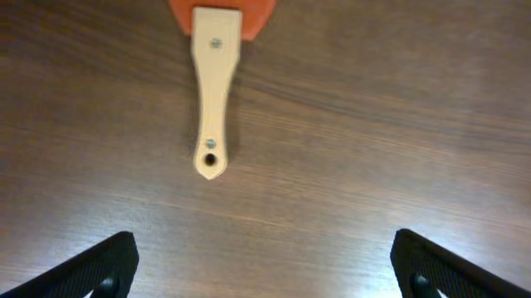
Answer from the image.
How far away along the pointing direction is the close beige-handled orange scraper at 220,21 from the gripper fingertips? The forward distance from the fingertips along the gripper's axis to the close beige-handled orange scraper at 220,21 is 0.147 m.
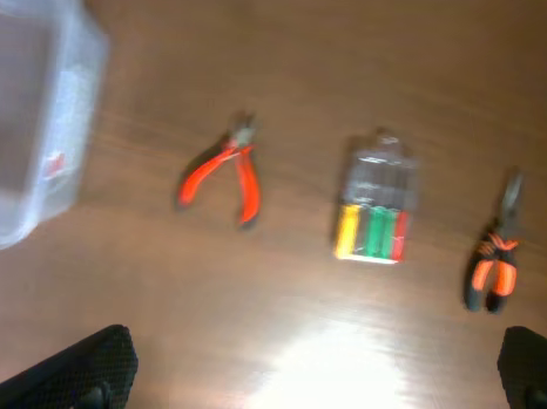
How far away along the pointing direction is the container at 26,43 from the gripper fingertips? The forward distance from the fingertips along the gripper's axis to the container at 26,43 is 0.282 m.
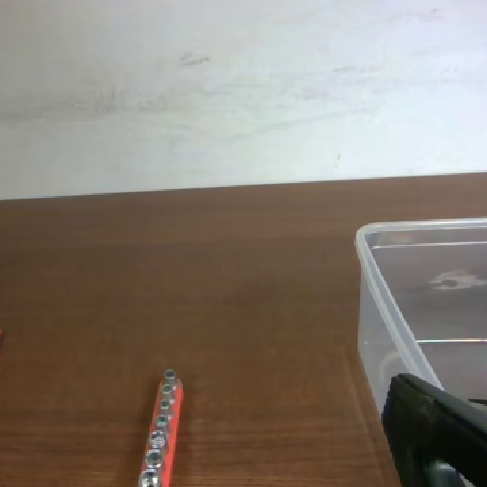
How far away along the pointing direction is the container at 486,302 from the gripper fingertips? The forward distance from the fingertips along the gripper's axis to the container at 486,302 is 0.196 m.
